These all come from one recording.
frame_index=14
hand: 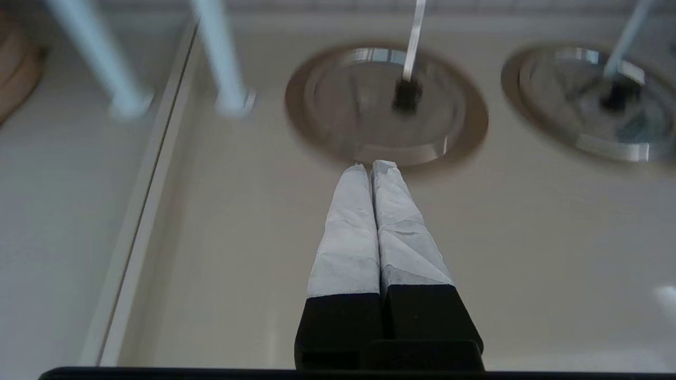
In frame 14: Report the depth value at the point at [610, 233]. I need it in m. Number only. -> 0.416
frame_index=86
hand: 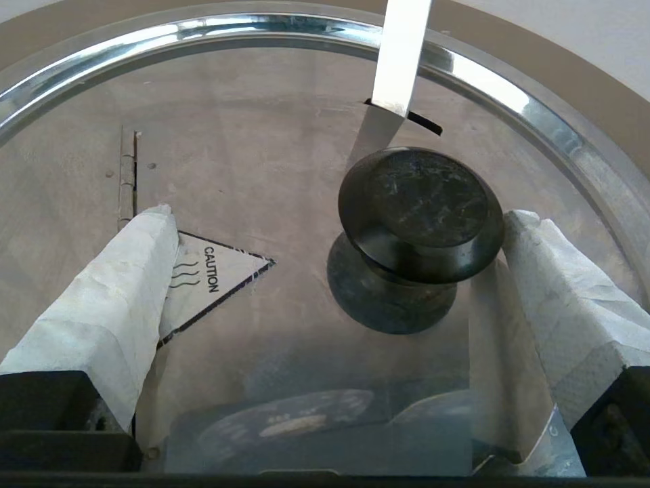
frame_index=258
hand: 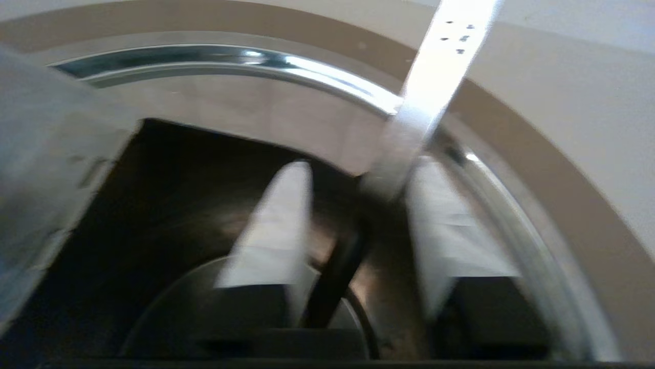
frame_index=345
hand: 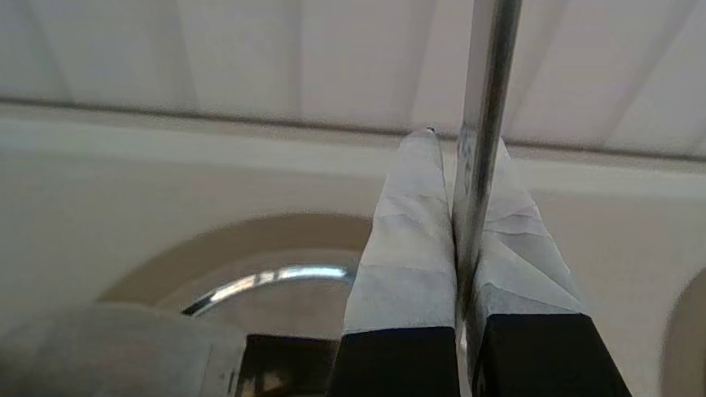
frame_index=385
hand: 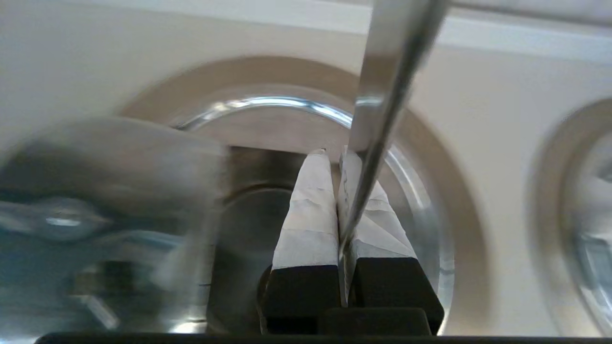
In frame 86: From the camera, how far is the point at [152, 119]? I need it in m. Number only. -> 0.162
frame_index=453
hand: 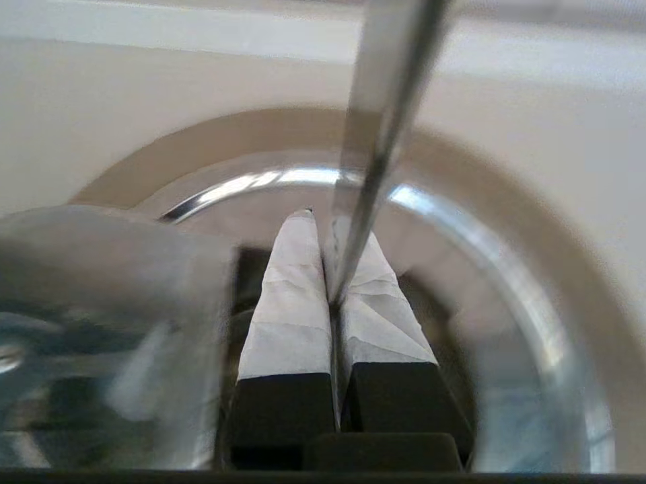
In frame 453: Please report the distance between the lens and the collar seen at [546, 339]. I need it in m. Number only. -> 0.237
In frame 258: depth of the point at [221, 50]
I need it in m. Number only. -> 0.160
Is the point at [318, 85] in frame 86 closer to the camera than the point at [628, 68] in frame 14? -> Yes
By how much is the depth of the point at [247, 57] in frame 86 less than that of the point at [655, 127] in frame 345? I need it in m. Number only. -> 0.198
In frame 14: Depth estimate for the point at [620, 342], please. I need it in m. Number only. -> 0.346
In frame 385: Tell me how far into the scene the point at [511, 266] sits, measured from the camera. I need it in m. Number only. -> 0.242
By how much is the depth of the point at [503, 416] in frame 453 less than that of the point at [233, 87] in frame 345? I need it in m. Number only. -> 0.160
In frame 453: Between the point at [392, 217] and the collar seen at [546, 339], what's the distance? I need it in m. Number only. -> 0.102
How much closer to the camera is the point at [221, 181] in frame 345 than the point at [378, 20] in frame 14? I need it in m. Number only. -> 0.248
